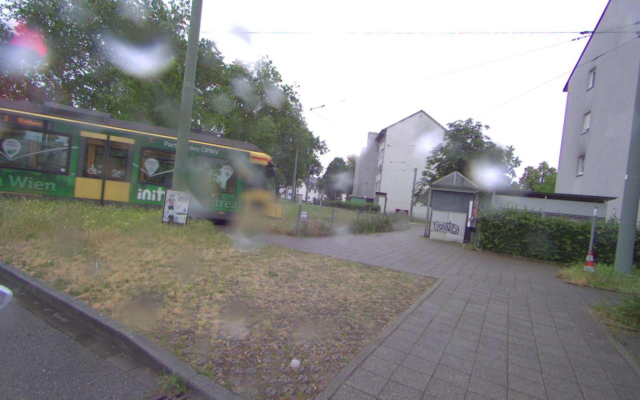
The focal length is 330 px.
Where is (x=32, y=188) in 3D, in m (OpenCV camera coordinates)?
(-8.98, -0.60, 10.21)

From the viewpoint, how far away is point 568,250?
36.3 ft

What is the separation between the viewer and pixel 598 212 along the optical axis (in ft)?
38.4

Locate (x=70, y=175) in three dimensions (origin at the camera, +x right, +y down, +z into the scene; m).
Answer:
(-8.07, -1.02, 10.57)

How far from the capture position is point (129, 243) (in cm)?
699

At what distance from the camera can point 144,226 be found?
8019 millimetres

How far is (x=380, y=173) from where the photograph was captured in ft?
190

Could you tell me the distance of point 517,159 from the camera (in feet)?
217

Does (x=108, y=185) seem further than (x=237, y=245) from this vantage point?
Yes

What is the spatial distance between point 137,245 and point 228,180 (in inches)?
315

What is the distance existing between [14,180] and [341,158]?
69.2 meters

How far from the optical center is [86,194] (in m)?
10.8

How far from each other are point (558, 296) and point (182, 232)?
8615 millimetres

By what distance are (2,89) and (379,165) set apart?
48.7 meters

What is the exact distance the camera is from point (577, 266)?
29.6 ft

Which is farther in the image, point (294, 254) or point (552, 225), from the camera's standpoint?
point (552, 225)

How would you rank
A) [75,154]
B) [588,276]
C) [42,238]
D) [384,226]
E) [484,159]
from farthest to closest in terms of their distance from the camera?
1. [484,159]
2. [384,226]
3. [75,154]
4. [588,276]
5. [42,238]

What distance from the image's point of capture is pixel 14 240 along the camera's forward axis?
594cm

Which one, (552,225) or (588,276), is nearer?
(588,276)

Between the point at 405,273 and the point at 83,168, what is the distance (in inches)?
411

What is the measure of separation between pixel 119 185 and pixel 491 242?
529 inches

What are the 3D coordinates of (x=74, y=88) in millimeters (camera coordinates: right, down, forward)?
(-21617, -10130, 28816)

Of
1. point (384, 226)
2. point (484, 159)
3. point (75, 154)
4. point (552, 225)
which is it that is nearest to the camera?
point (75, 154)
